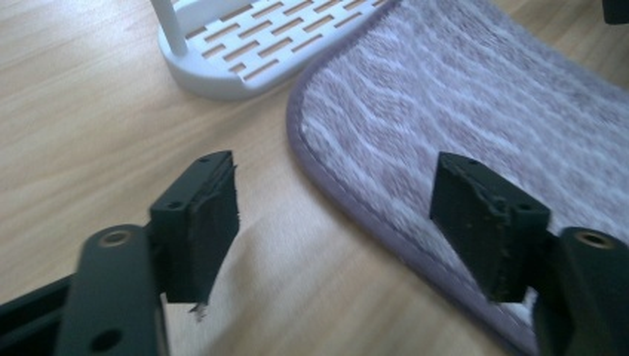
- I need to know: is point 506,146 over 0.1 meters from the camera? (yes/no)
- Yes.
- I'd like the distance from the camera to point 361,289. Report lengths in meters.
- 0.124 meters.
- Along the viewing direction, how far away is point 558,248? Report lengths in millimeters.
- 66 millimeters.
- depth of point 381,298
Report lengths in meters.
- 0.123 meters.
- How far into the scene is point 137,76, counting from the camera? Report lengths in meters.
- 0.163 meters.
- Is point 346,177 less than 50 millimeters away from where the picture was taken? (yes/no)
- No.
